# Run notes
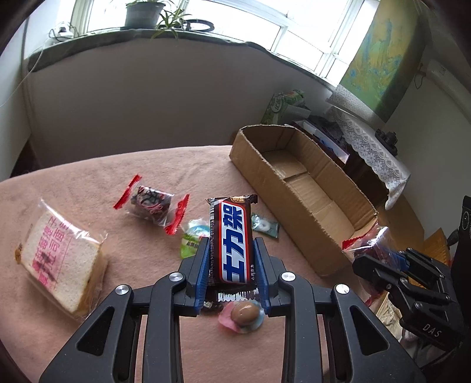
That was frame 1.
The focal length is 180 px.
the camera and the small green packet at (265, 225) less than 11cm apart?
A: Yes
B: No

B

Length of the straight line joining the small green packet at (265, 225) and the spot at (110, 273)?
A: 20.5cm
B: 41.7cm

A

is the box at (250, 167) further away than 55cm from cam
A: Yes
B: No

B

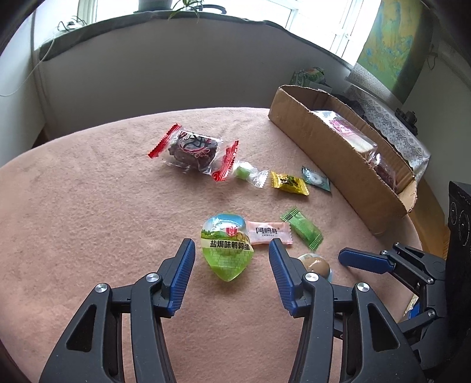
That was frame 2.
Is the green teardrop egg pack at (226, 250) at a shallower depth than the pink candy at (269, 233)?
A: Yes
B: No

A

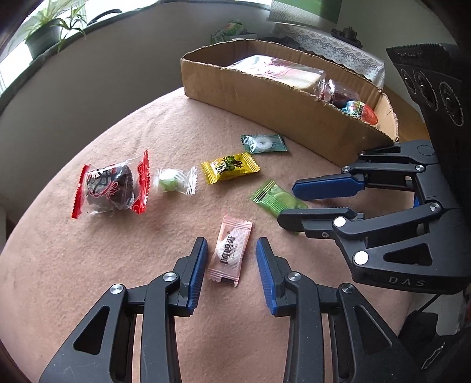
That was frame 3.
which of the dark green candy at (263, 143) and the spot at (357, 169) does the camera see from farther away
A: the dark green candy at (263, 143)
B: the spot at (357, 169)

A

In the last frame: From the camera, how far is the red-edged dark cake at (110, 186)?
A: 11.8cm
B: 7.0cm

A

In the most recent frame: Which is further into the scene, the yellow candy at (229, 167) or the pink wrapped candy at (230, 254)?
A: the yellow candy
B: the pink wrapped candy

A

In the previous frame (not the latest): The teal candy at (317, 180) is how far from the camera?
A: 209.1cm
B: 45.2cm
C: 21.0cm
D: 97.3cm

C

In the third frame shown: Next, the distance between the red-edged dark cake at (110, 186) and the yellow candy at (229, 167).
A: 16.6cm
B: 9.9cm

B

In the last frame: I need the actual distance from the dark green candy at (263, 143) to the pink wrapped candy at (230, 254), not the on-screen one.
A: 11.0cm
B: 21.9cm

A

